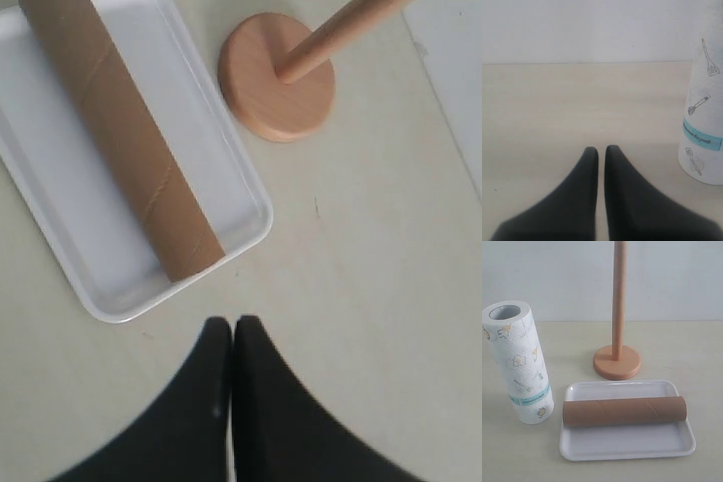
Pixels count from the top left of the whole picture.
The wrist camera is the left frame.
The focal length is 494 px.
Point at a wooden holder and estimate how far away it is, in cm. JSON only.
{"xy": [278, 89], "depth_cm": 48.8}
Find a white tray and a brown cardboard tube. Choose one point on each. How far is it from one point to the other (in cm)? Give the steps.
White tray: pixel (48, 191), depth: about 39.4 cm
Brown cardboard tube: pixel (124, 140), depth: about 37.0 cm
Difference in the image plane: about 7.5 cm
Depth difference = 39.4 - 37.0 = 2.4 cm
Straight-line distance = sqrt(difference in the image plane^2 + depth difference^2) = sqrt(7.5^2 + 2.4^2) = 7.9 cm
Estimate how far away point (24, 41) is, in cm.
40.2
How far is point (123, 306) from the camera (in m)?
0.41
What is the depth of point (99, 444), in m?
0.38
